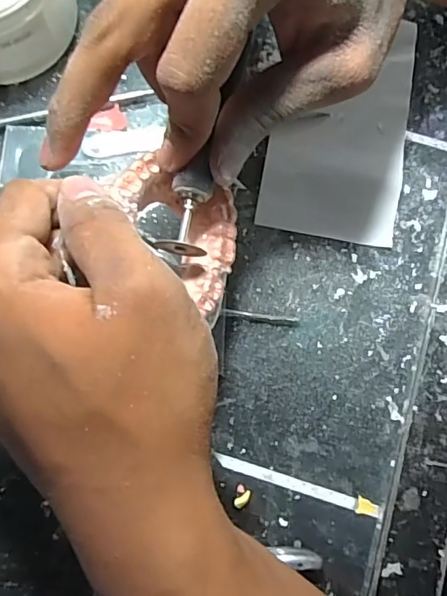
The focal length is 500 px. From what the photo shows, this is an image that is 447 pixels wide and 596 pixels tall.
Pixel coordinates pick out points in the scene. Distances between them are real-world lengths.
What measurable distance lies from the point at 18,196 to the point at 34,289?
43 millimetres

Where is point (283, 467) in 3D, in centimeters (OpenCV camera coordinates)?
(2.9, 8.3, 26.0)

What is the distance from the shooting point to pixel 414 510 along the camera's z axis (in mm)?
264

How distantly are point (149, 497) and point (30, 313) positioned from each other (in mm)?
62

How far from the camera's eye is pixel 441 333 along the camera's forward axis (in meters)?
0.277

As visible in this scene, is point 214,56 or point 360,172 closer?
point 214,56

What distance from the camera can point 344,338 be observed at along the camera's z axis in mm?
271

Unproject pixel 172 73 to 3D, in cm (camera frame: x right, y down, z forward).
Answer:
(-1.7, -7.3, 15.5)

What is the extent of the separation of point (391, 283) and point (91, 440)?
0.628 feet

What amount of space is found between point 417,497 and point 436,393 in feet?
0.171

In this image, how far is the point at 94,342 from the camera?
0.455 ft

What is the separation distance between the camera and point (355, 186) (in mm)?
278

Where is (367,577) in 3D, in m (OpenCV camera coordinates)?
(0.068, 0.132, 0.259)

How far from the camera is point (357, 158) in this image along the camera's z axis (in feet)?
0.915

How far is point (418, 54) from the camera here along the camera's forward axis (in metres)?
0.295

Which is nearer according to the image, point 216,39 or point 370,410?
point 216,39

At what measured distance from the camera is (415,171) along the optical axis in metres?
0.287

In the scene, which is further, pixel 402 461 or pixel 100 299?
pixel 402 461

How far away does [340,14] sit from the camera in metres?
0.164

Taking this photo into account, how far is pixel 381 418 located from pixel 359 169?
13.3 centimetres

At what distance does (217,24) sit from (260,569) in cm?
17.8
